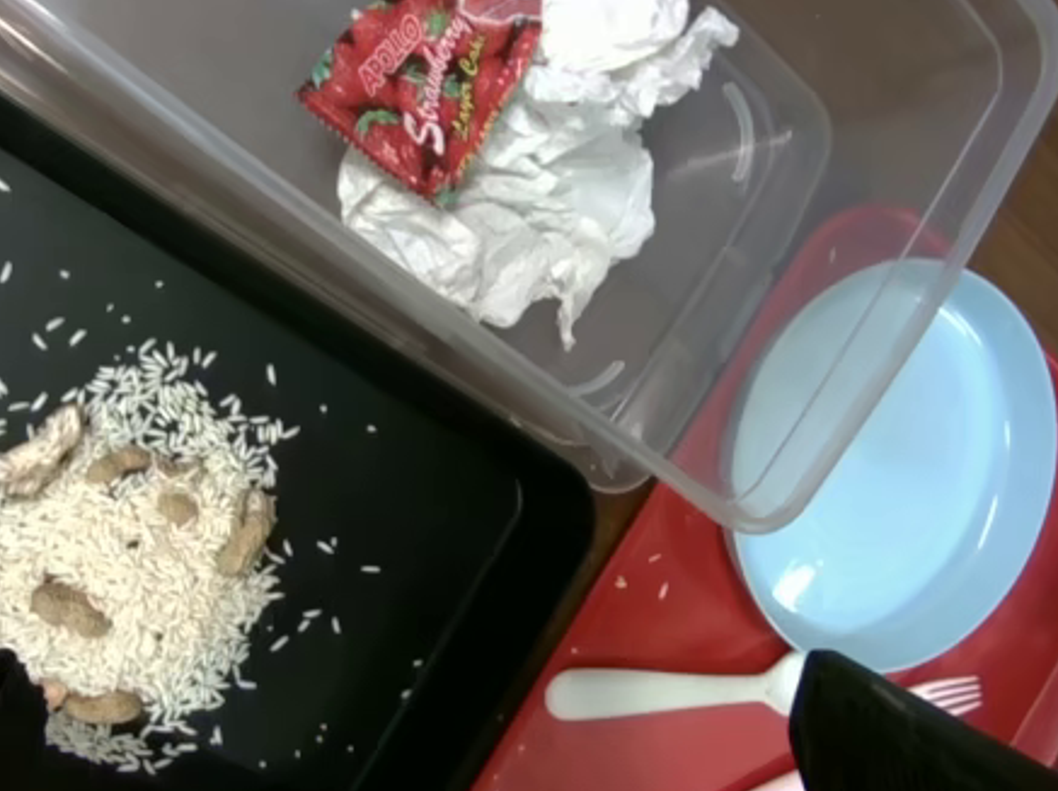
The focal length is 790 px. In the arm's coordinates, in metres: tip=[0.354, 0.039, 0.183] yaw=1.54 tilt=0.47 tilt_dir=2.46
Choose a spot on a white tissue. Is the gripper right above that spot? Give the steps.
White tissue: at (548, 216)
Where the gripper would land: (255, 462)
Gap right in the picture ≈ 0.102 m
Gap up in the picture ≈ 0.088 m
Picture right, in the arm's axes = (cos(yaw), sin(yaw)) = (cos(1.54), sin(1.54)) = (0.031, 1.000)
Picture up, in the arm's axes = (-sin(yaw), cos(yaw)) = (-1.000, 0.031)
Move = gap right × picture right + gap up × picture up = 0.102 × (0.031, 1.000) + 0.088 × (-1.000, 0.031) = (-0.085, 0.105) m
Goal = tip + move = (0.354, 0.039) + (-0.085, 0.105) = (0.269, 0.144) m
Length of the move = √((-0.085)² + 0.105²) = 0.135 m
Lined up (within 0.02 m)? 0.135 ≥ 0.02, so no
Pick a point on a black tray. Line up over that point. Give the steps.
Black tray: at (441, 497)
Where the gripper would land: (255, 462)
Gap right in the picture ≈ 0.070 m
Gap up in the picture ≈ -0.017 m
Picture right, in the arm's axes = (cos(yaw), sin(yaw)) = (cos(1.54), sin(1.54)) = (0.031, 1.000)
Picture up, in the arm's axes = (-sin(yaw), cos(yaw)) = (-1.000, 0.031)
Move = gap right × picture right + gap up × picture up = 0.070 × (0.031, 1.000) + (-0.017) × (-1.000, 0.031) = (0.019, 0.069) m
Goal = tip + move = (0.354, 0.039) + (0.019, 0.069) = (0.373, 0.108) m
Length of the move = √(0.019² + 0.069²) = 0.072 m
Lined up to begin with (within 0.02 m)? 0.072 ≥ 0.02, so no
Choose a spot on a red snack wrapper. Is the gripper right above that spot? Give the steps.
Red snack wrapper: at (420, 73)
Where the gripper would land: (255, 462)
Gap right in the picture ≈ 0.049 m
Gap up in the picture ≈ 0.129 m
Picture right, in the arm's axes = (cos(yaw), sin(yaw)) = (cos(1.54), sin(1.54)) = (0.031, 1.000)
Picture up, in the arm's axes = (-sin(yaw), cos(yaw)) = (-1.000, 0.031)
Move = gap right × picture right + gap up × picture up = 0.049 × (0.031, 1.000) + 0.129 × (-1.000, 0.031) = (-0.127, 0.053) m
Goal = tip + move = (0.354, 0.039) + (-0.127, 0.053) = (0.227, 0.092) m
Length of the move = √((-0.127)² + 0.053²) = 0.138 m
Lined up (within 0.02 m)? 0.138 ≥ 0.02, so no
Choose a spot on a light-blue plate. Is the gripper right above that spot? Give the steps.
Light-blue plate: at (882, 576)
Where the gripper would land: (255, 462)
Gap right in the picture ≈ 0.290 m
Gap up in the picture ≈ -0.065 m
Picture right, in the arm's axes = (cos(yaw), sin(yaw)) = (cos(1.54), sin(1.54)) = (0.031, 1.000)
Picture up, in the arm's axes = (-sin(yaw), cos(yaw)) = (-1.000, 0.031)
Move = gap right × picture right + gap up × picture up = 0.290 × (0.031, 1.000) + (-0.065) × (-1.000, 0.031) = (0.074, 0.288) m
Goal = tip + move = (0.354, 0.039) + (0.074, 0.288) = (0.428, 0.327) m
Length of the move = √(0.074² + 0.288²) = 0.297 m
Lined up (within 0.02 m)? 0.297 ≥ 0.02, so no
